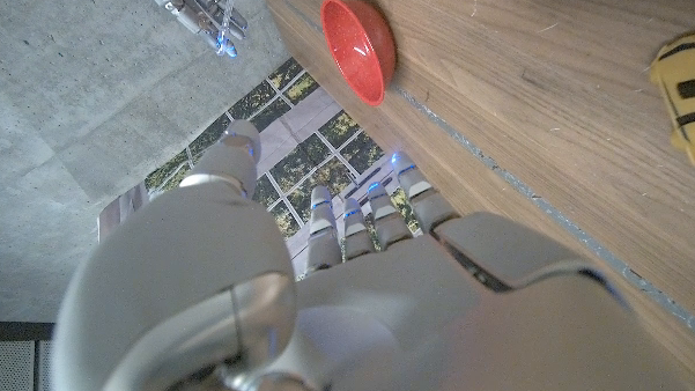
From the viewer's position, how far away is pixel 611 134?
21.0cm

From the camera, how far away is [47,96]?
71.9 cm

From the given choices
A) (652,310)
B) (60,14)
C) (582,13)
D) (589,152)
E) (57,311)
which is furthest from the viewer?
(57,311)

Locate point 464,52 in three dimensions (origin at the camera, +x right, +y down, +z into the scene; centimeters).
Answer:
(13.0, -14.6, 28.9)

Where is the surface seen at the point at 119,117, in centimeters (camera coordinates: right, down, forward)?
(-73.1, -23.0, 83.7)

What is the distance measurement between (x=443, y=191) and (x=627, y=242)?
305 mm

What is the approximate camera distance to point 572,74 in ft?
0.685

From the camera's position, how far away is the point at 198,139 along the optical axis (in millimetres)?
993

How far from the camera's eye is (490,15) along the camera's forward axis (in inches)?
9.38

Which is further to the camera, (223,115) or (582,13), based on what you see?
(223,115)

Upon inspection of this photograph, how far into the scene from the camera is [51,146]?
0.789 m

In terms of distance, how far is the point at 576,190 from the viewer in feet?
0.878

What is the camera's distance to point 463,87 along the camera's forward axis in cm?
32.1

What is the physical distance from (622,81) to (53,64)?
111.4cm

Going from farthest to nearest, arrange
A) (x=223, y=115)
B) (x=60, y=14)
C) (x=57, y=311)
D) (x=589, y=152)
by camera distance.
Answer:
(x=57, y=311)
(x=223, y=115)
(x=60, y=14)
(x=589, y=152)

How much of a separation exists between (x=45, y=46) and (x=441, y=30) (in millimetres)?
955

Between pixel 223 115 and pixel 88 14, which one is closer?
pixel 88 14

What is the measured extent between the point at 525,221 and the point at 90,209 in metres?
1.342

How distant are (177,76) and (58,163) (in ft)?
1.454

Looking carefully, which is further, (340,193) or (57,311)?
(57,311)

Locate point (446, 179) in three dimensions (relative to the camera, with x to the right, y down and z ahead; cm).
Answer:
(19.3, -2.7, 50.0)

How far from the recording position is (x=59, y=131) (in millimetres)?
778

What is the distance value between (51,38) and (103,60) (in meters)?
0.096
